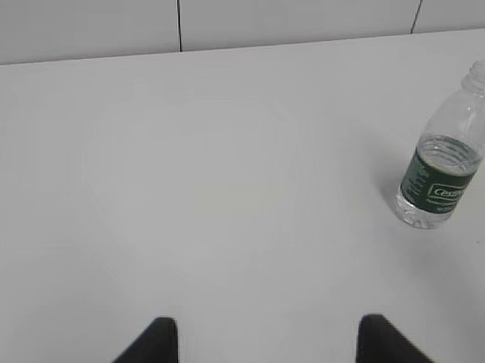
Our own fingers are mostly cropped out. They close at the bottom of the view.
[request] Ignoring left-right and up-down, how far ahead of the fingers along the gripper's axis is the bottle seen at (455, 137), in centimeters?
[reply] 30.2 cm
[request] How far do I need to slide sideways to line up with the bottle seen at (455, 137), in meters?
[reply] Right: 0.164 m
